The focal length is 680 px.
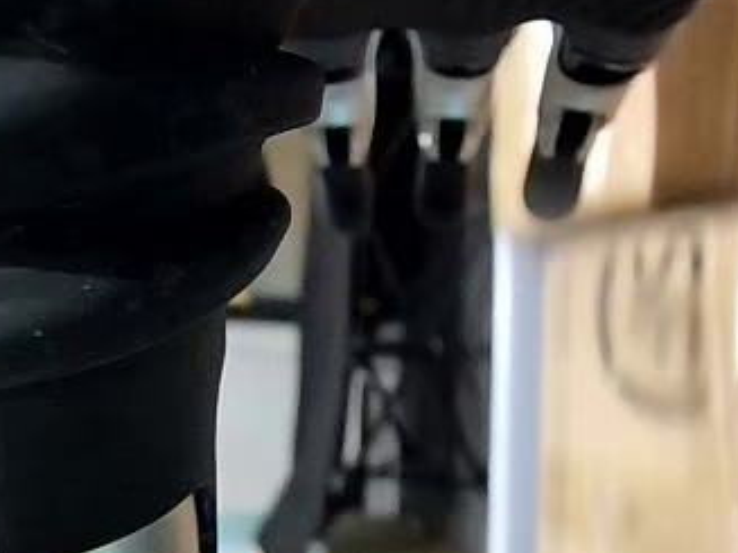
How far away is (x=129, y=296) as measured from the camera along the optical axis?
2.00 inches

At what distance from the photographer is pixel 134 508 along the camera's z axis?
63mm

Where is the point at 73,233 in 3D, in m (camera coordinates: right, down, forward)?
(-0.022, -0.003, 0.050)

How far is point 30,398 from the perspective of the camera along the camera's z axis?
0.052 m

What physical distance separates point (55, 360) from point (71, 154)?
15mm

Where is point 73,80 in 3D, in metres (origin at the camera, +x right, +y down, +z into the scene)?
(-0.020, -0.013, 0.046)

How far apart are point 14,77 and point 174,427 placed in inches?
1.31

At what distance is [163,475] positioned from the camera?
64 millimetres

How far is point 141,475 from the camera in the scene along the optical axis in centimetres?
6.2

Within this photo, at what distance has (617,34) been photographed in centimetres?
9.3

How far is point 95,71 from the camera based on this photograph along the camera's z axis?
0.046 meters

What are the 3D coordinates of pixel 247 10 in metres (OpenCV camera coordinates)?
(-0.010, -0.021, 0.053)

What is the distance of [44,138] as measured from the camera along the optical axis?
45 mm

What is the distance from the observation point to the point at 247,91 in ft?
0.179
